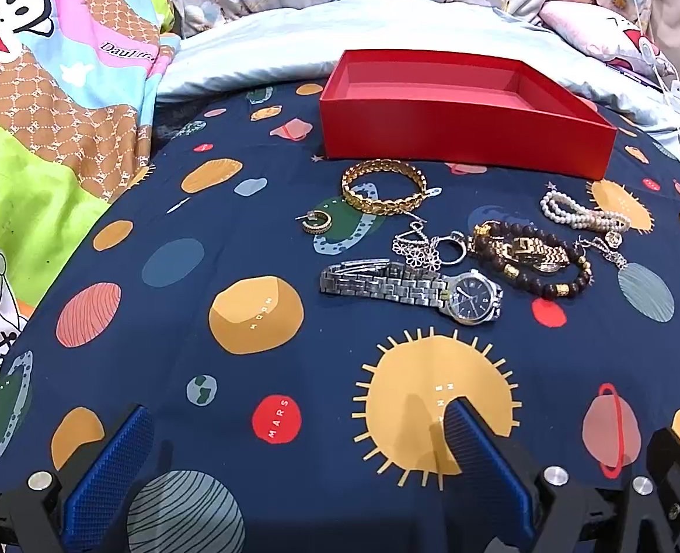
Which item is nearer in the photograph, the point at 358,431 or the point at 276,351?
the point at 358,431

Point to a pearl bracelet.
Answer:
[582, 212]

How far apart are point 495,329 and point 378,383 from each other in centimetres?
6.2

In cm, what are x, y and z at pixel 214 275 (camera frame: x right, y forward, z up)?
(-6.8, 18.8, 0.1)

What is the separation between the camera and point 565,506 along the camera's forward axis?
0.055 metres

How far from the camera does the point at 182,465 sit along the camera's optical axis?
0.374 ft

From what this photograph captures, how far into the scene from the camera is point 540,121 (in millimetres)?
219

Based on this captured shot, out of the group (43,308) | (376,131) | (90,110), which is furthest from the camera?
(90,110)

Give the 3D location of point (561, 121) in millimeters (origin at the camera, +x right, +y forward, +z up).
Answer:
(169, 214, 117)

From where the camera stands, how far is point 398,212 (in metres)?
0.218

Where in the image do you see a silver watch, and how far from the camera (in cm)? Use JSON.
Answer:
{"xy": [412, 290], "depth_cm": 16.8}

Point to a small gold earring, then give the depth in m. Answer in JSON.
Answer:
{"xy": [316, 221], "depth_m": 0.218}

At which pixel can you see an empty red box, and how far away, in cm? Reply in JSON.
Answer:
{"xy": [459, 114], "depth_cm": 22.8}

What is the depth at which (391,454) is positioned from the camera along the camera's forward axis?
118mm

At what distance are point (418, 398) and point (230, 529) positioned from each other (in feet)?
0.282

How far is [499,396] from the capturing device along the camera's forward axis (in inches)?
5.16

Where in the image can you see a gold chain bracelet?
(382, 188)

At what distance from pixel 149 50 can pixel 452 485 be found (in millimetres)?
728

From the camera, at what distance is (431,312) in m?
0.164

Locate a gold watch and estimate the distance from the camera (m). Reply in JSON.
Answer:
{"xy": [533, 257], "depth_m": 0.174}

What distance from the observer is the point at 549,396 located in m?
0.128

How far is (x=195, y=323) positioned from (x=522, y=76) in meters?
0.477

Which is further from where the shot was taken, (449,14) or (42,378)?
(449,14)
